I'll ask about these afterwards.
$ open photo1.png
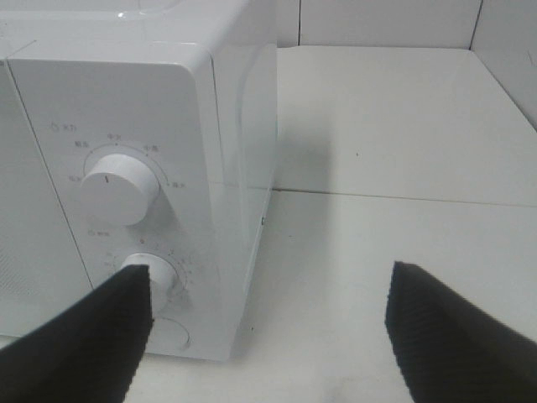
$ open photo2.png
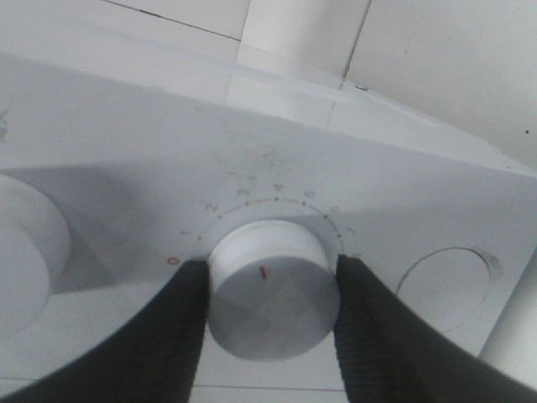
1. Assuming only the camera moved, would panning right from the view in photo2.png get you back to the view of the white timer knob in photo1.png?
yes
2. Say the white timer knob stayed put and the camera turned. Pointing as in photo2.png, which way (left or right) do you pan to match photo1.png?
right
